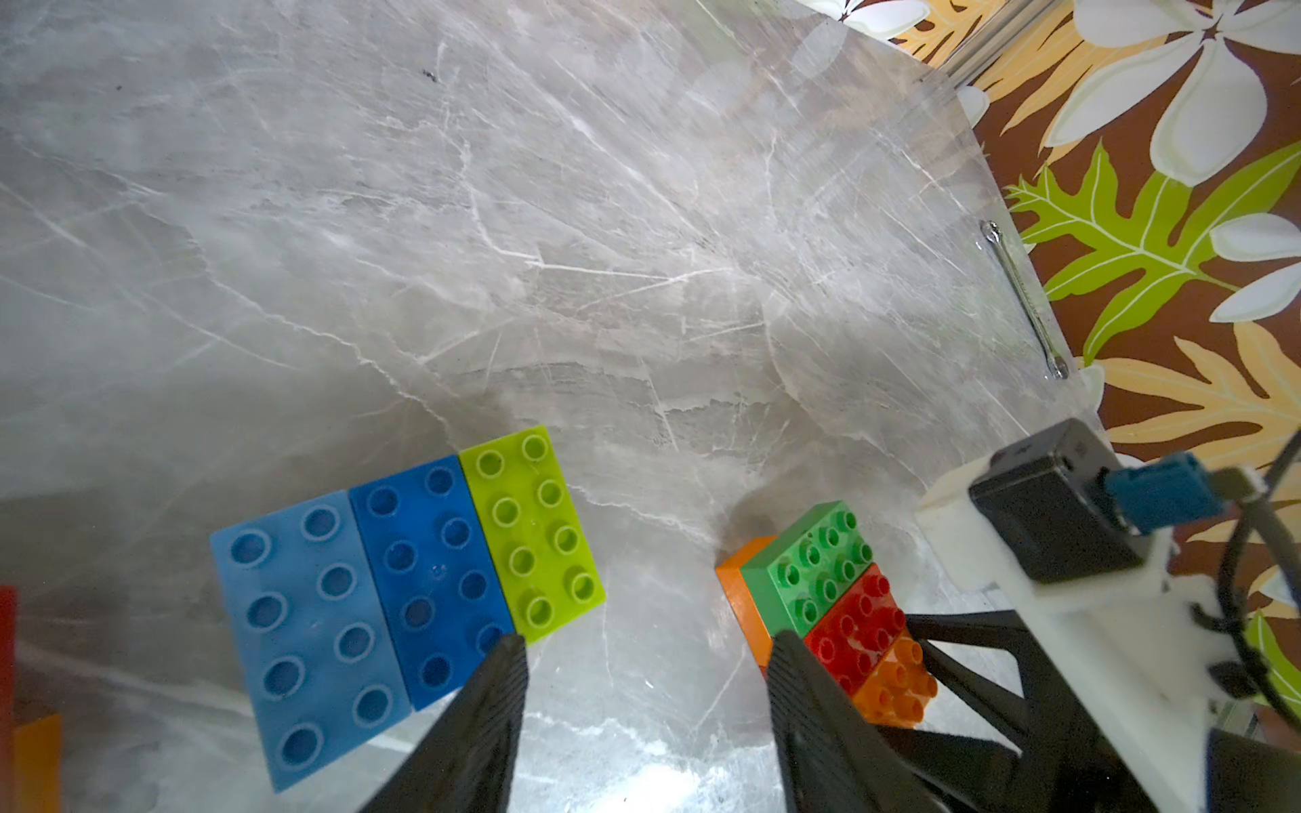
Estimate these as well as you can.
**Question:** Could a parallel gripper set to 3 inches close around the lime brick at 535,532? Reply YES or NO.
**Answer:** YES.

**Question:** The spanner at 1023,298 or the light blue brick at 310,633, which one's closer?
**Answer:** The light blue brick.

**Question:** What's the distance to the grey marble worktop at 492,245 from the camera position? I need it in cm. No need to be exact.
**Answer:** 22 centimetres.

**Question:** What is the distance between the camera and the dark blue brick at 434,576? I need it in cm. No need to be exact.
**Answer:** 14 centimetres.

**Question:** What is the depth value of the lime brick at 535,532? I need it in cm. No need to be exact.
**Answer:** 16 centimetres.

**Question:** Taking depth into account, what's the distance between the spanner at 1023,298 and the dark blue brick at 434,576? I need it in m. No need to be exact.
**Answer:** 0.62 metres.

